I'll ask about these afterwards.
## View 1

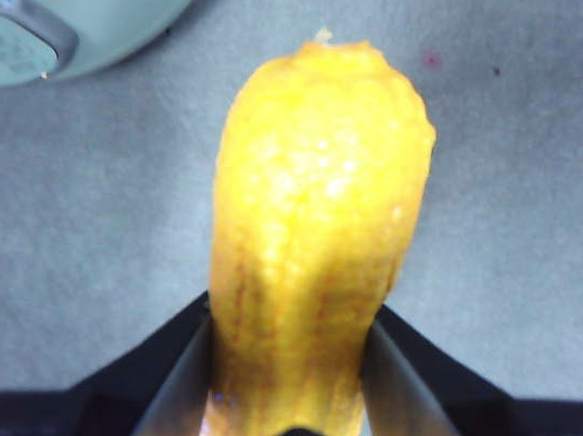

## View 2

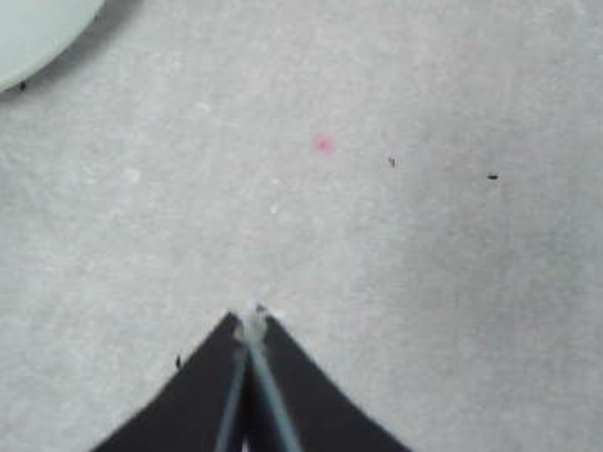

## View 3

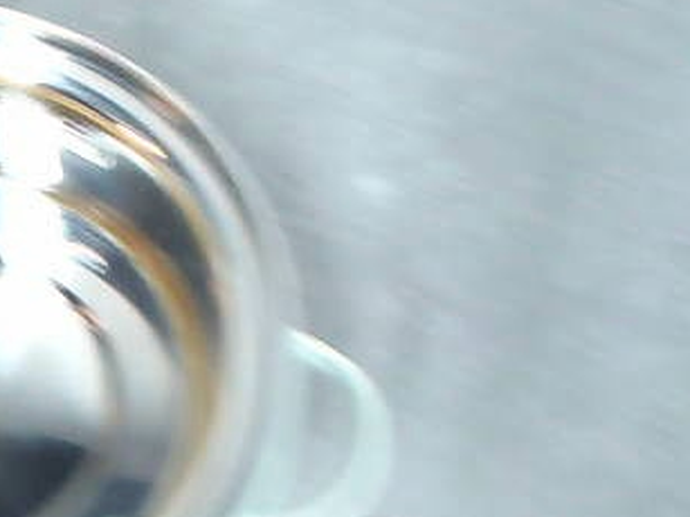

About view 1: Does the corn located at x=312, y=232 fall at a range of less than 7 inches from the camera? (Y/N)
Y.
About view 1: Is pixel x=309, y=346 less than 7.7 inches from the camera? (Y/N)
Y.
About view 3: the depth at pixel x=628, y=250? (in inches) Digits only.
21.5
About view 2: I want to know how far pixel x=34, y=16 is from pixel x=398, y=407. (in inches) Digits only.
9.6
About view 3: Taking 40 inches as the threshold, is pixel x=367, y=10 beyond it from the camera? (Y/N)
N.
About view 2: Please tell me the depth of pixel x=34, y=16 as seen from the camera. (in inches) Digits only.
13.1
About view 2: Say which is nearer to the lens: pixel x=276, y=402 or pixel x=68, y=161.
pixel x=276, y=402
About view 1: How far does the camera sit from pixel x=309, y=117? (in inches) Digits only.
3.8
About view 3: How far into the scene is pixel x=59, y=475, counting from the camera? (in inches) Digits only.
15.6
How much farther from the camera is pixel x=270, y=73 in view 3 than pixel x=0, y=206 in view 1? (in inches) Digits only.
9.1
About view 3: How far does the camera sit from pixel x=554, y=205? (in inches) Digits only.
21.5
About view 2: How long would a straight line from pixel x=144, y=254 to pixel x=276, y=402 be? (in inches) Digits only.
11.1
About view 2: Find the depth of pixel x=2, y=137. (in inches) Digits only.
15.0
